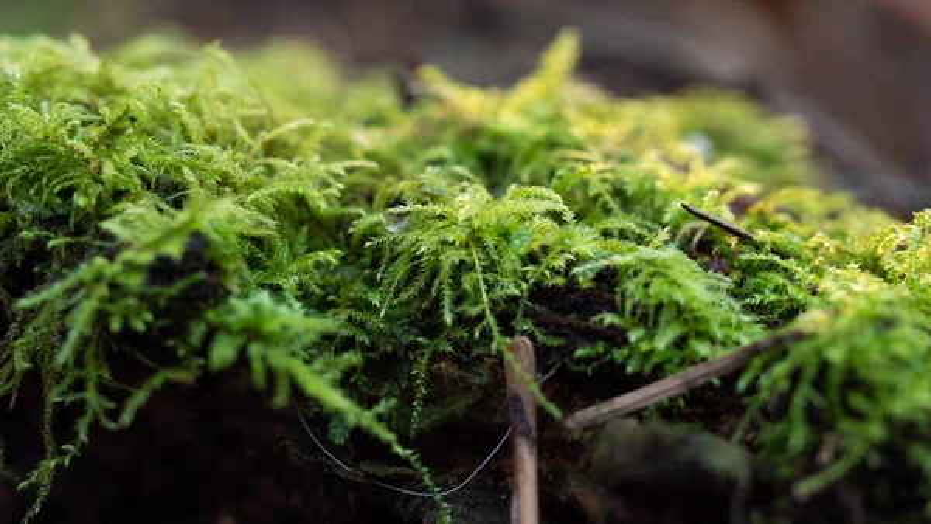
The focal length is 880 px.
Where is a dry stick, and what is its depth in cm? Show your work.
Position in the image: (677, 385)
Edge pixels: (568, 425), (804, 335)
Apparent span = √((804 − 568)² + (425 − 335)²) = 253 px
Real span ≈ 3.9 cm
Distance = focal length × real span / apparent span = 880 × 3.9 / 253 = 13.6 cm
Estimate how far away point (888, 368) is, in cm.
12.1
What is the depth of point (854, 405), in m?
0.12
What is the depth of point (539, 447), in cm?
14.7
